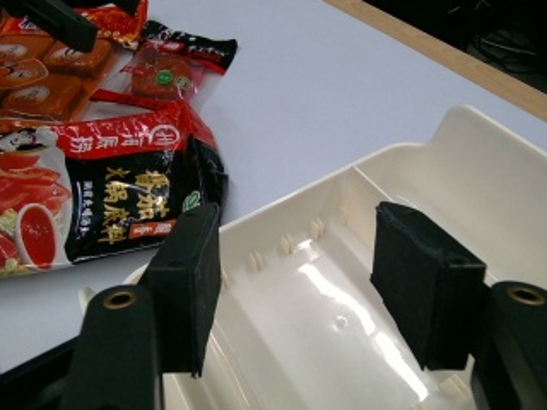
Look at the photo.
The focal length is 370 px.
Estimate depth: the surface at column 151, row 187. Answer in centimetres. It's roughly 27.9 centimetres from the lens.
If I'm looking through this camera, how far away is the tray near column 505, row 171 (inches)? The tray near column 505, row 171 sits about 8.7 inches away.
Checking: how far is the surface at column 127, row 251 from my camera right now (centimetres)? 24.6 centimetres.
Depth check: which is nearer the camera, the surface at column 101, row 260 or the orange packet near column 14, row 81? The surface at column 101, row 260 sits closer.
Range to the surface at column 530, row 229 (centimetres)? Maybe 22.1 centimetres.
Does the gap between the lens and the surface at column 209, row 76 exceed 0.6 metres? nope
